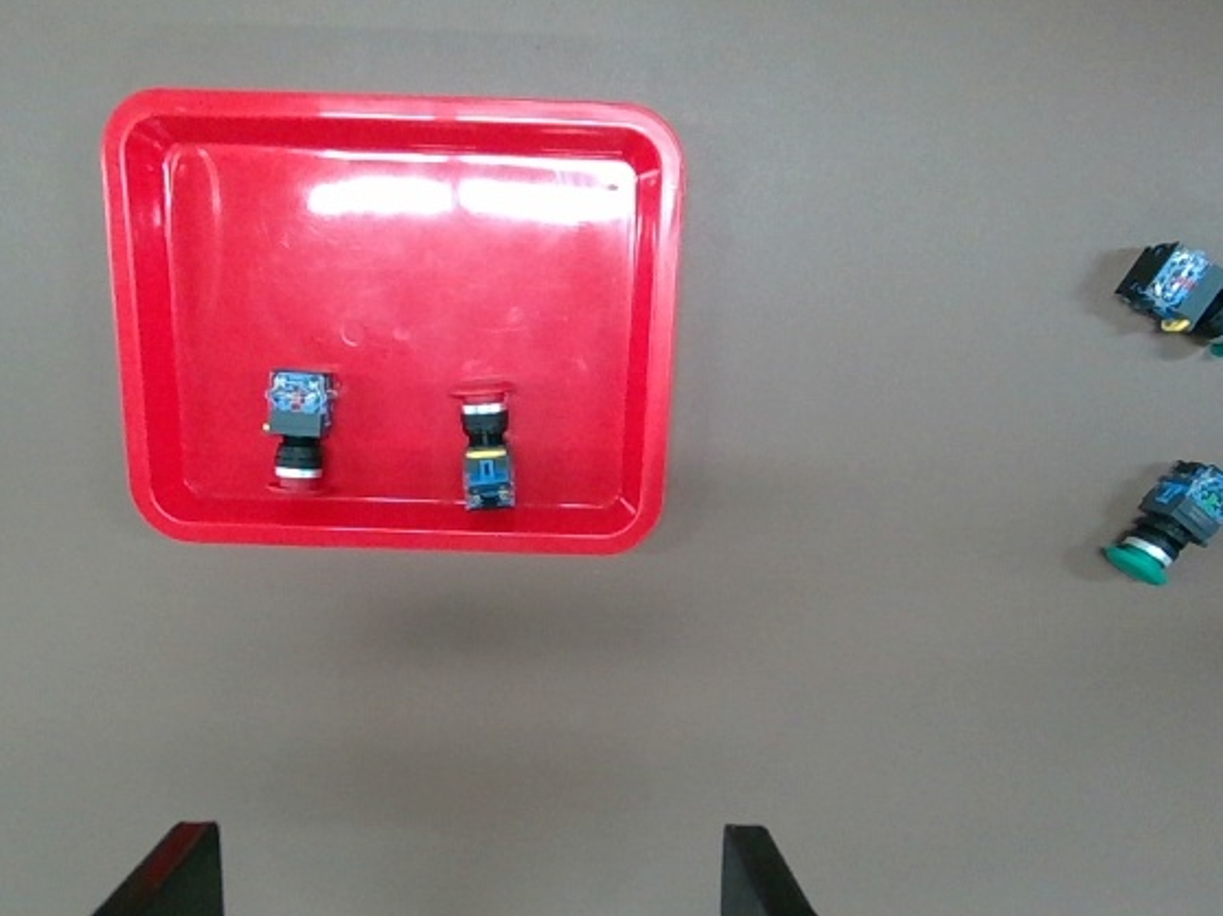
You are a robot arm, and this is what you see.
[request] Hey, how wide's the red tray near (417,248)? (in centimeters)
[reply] roughly 32.8 cm
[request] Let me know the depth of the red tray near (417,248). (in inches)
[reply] roughly 20.4 in
